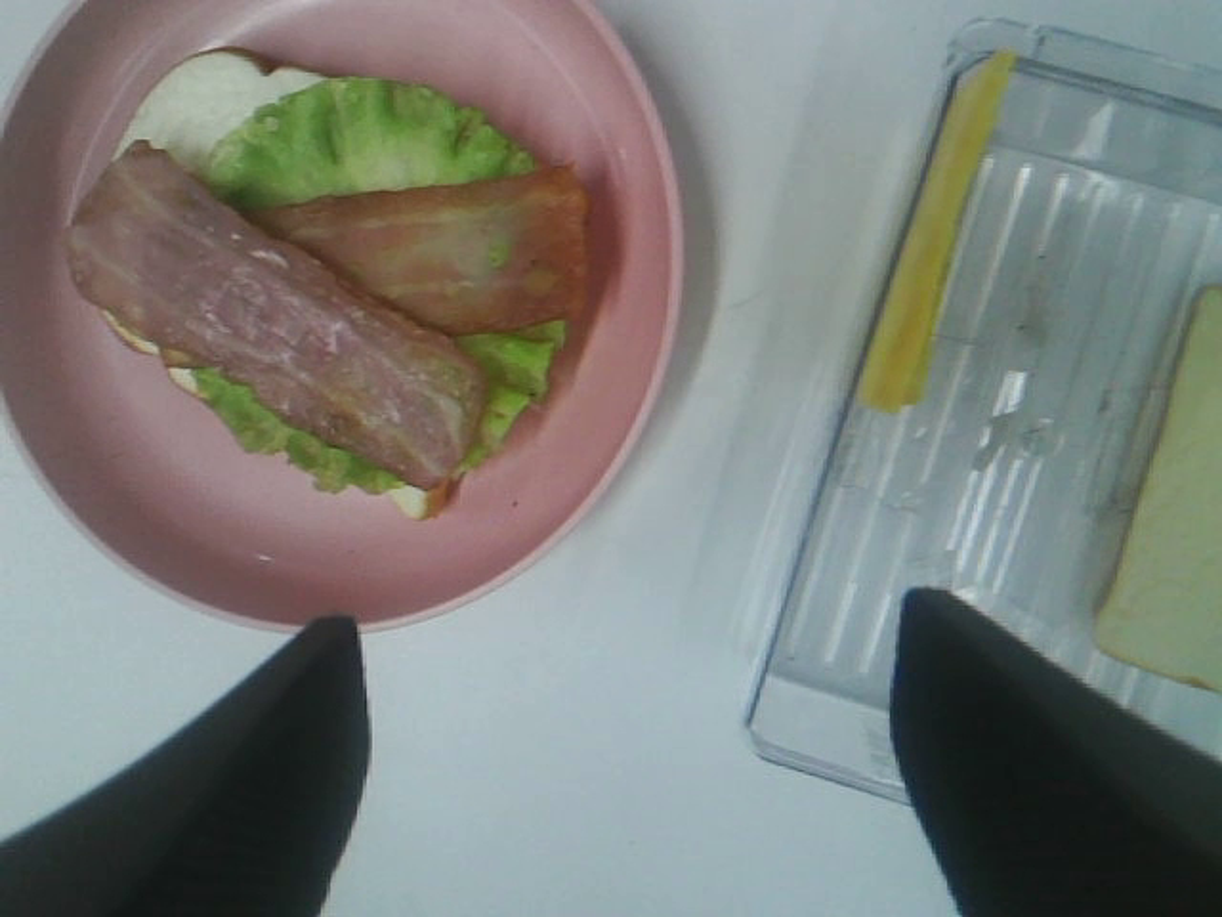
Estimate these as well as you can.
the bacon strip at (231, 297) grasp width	4.1 cm
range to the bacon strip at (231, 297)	27.1 cm
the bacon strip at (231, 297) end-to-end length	13.1 cm
